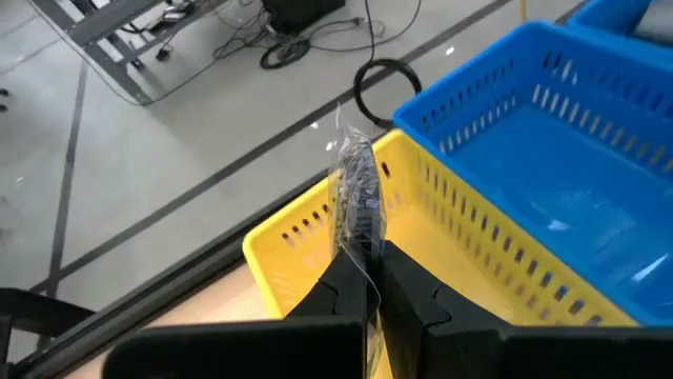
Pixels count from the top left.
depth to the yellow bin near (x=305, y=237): 19.7 cm
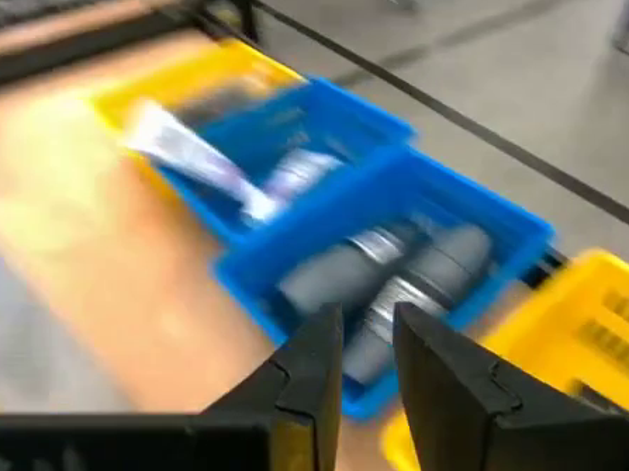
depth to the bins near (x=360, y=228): 30.2 cm
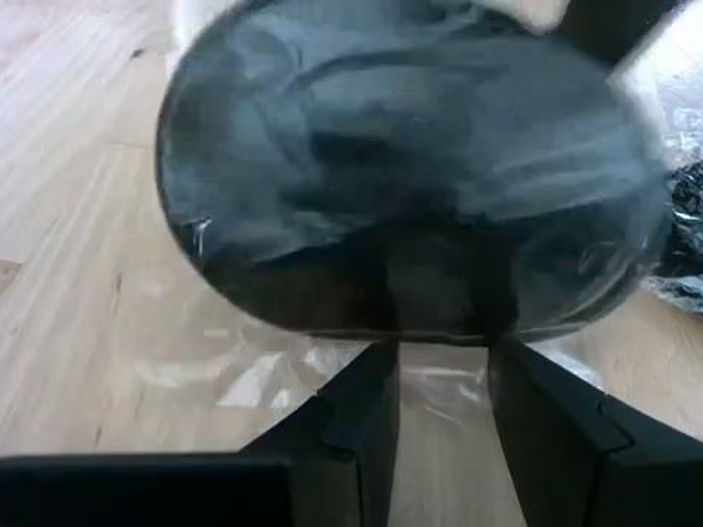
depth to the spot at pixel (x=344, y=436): 6.2 cm
